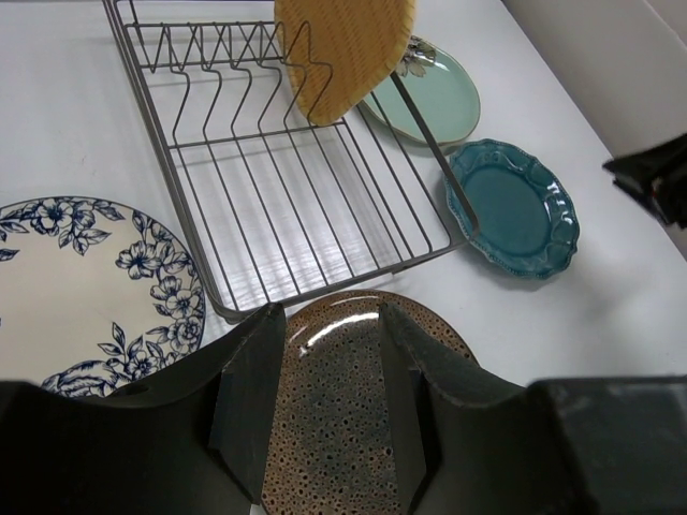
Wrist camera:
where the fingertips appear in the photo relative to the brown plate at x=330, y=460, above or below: above
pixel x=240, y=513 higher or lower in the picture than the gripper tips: lower
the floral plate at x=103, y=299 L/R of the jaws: left
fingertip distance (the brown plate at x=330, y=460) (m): 0.260
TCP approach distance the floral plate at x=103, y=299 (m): 0.119
